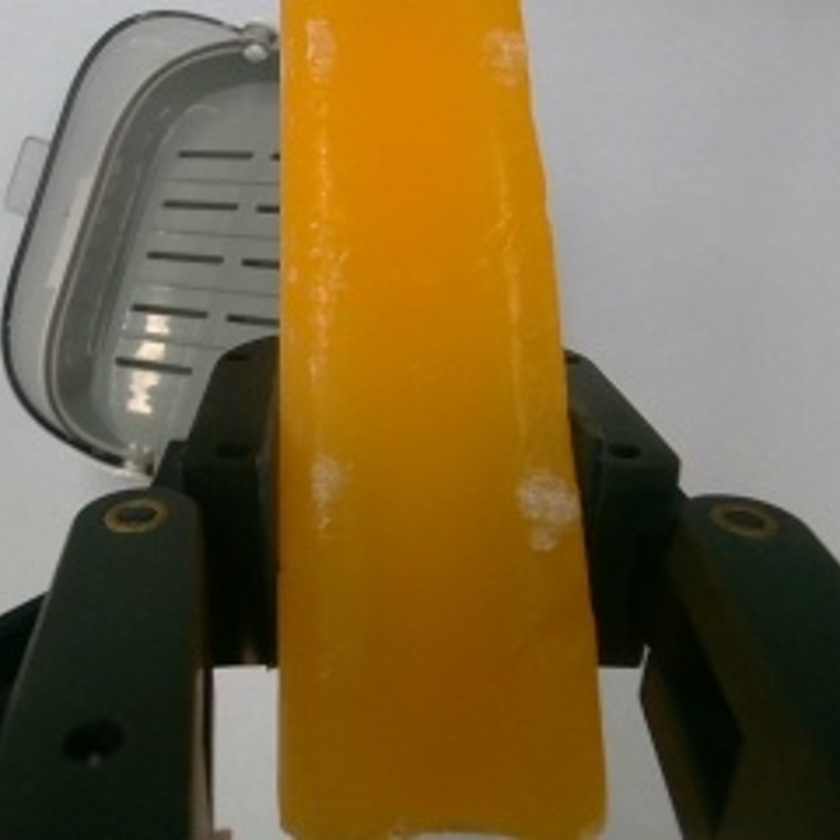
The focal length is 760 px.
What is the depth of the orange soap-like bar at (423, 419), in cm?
8.8
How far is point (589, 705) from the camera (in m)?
0.08
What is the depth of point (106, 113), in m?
0.20
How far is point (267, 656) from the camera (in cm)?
8.5
